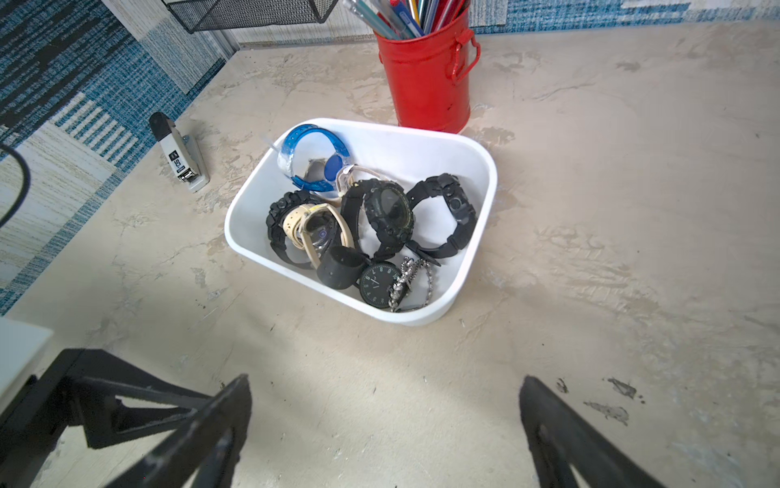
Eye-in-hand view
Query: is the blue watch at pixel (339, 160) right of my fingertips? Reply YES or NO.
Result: NO
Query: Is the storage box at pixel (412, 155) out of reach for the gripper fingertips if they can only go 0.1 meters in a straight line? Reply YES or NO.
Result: YES
